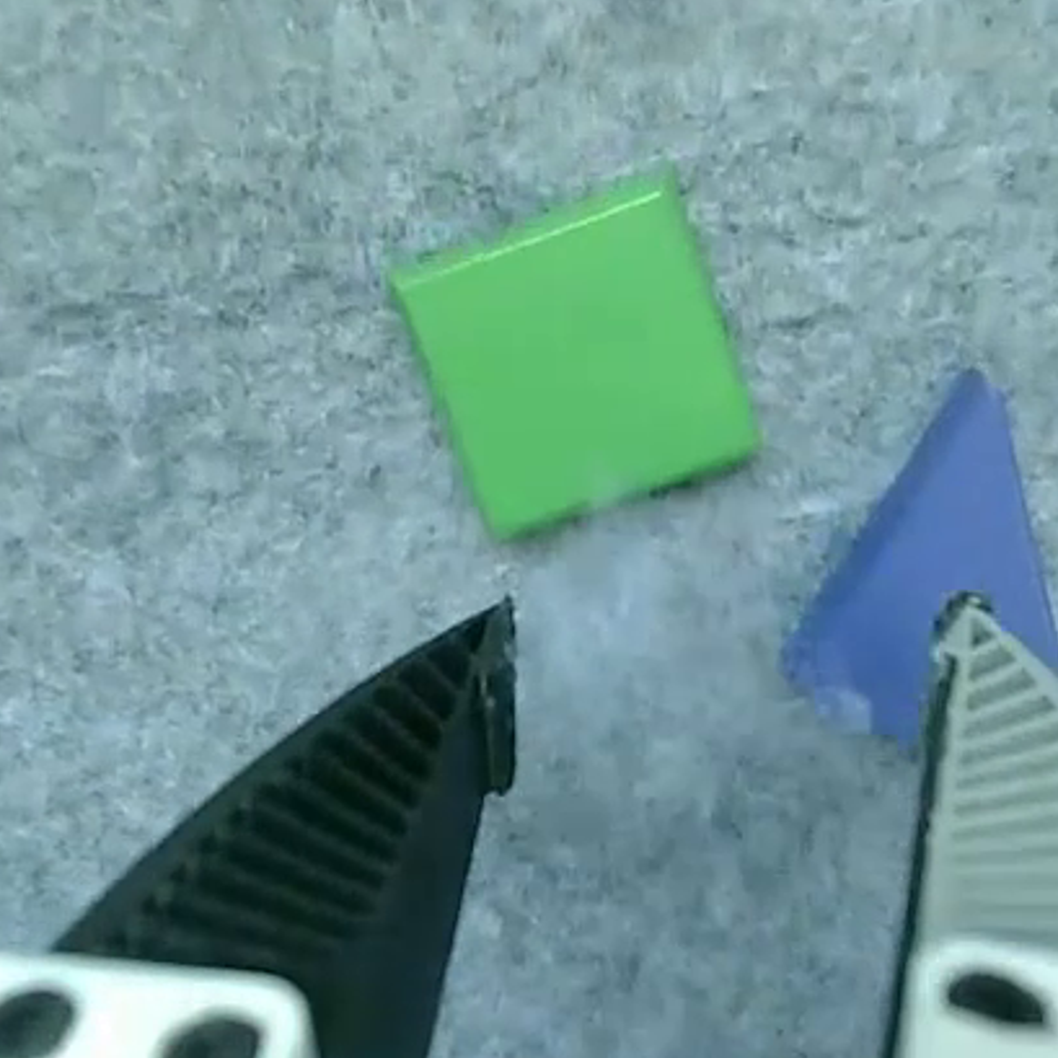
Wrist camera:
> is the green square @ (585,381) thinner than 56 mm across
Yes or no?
yes
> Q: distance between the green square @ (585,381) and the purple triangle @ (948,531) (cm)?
roughly 4.8 cm
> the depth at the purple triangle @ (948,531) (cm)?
14.2 cm.
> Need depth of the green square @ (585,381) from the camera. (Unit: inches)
Maybe 5.5 in.
